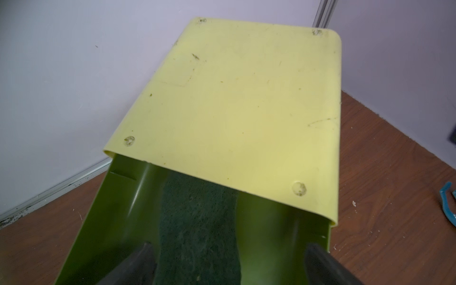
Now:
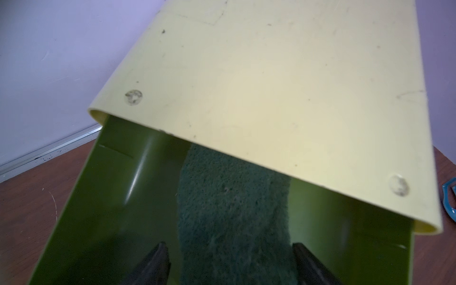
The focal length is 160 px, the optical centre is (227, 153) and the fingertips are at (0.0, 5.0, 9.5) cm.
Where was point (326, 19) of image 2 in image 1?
[263, 70]
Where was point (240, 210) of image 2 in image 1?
[200, 212]
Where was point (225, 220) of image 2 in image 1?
[190, 219]
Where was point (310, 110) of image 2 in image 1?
[244, 138]
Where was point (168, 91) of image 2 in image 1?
[151, 134]
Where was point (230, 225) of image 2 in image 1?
[194, 223]
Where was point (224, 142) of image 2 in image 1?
[183, 166]
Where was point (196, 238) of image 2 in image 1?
[170, 233]
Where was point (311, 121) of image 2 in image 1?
[244, 146]
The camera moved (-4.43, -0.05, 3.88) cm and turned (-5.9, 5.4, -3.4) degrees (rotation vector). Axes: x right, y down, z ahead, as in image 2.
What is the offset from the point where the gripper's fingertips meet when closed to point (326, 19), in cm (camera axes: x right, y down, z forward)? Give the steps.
In image 1: (263, 70)
Lens distortion: small
Without the rotation = (263, 70) rotated by (5.9, -5.4, 3.4) degrees = (255, 52)
Shift in x = 255 − 326 = -71 px
Pixels from centre = 255 − 227 = 28 px
Depth = (focal length × move right − pixels from centre × move ahead) ÷ shift = (160 × (-4.43) − 28 × 3.88) ÷ (-71) = (-708.8 − 108.64) ÷ (-71) = -817.44 ÷ (-71) = 11.5 cm
Right of the camera ≈ 7.1 cm
Down from the camera ≈ -9.0 cm
Offset = (right, down, depth) − fingertips = (7.1, -9.0, 11.5) − (0.0, 5.0, 9.5) = (7.1, -14.0, 2.0) cm
Between the fingers? no
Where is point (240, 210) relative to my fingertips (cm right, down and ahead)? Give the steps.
In image 1: (200, 212)
Lens distortion: small
Without the rotation = (200, 212) rotated by (5.9, -5.4, 3.4) degrees = (182, 193)
Shift in x = 182 − 240 = -58 px
Pixels from centre = 182 − 227 = -45 px
Depth = (focal length × move right − pixels from centre × move ahead) ÷ shift = (160 × (-4.43) − (-45) × 3.88) ÷ (-58) = (-708.8 − (-174.6)) ÷ (-58) = -534.2 ÷ (-58) = 9.2 cm
Right of the camera ≈ 0.7 cm
Down from the camera ≈ 3.0 cm
Offset = (right, down, depth) − fingertips = (0.7, 3.0, 9.2) − (0.0, 5.0, 9.5) = (0.7, -2.0, -0.3) cm
Between the fingers? no
